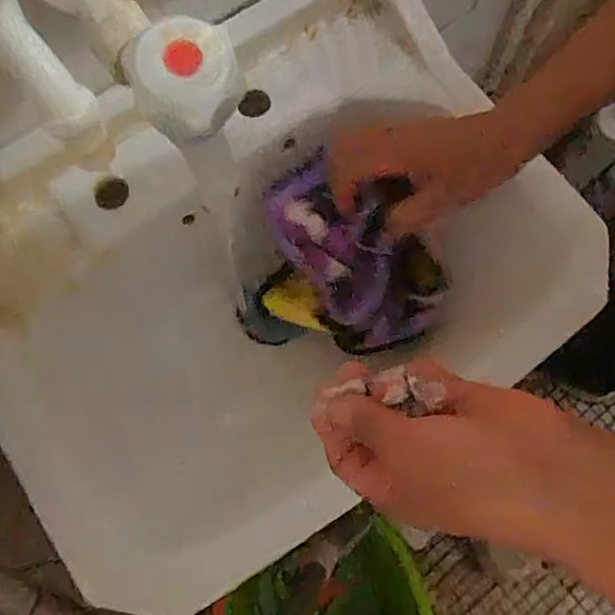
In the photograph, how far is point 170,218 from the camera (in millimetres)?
503

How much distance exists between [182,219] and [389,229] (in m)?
0.172

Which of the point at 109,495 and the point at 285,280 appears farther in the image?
the point at 285,280

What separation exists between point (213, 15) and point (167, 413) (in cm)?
31.7

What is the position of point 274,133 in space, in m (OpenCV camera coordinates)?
(-0.026, -0.141, 0.511)

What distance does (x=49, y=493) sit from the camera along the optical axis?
44.3cm

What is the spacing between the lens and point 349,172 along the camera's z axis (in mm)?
463

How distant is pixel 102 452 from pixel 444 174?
32.1 cm

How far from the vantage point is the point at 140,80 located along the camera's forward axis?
236 millimetres

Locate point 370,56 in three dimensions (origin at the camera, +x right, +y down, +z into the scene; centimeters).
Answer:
(5.3, -20.8, 52.2)

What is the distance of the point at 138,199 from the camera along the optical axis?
490mm

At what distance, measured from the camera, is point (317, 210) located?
45.5 centimetres

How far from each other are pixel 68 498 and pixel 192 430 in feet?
0.339

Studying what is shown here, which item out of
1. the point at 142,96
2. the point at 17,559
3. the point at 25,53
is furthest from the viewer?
the point at 17,559

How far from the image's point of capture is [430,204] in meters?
0.437

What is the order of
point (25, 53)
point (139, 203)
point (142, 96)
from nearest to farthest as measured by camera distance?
point (25, 53) < point (142, 96) < point (139, 203)

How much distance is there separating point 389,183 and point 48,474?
315mm

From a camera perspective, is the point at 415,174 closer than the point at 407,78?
Yes

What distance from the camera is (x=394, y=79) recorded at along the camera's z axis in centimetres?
52.2

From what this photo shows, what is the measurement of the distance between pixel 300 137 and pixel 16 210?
8.80 inches

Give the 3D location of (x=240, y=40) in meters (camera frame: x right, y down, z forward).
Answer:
(-0.053, -0.212, 0.502)

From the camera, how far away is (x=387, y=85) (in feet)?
1.712

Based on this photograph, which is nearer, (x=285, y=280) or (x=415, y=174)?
(x=415, y=174)
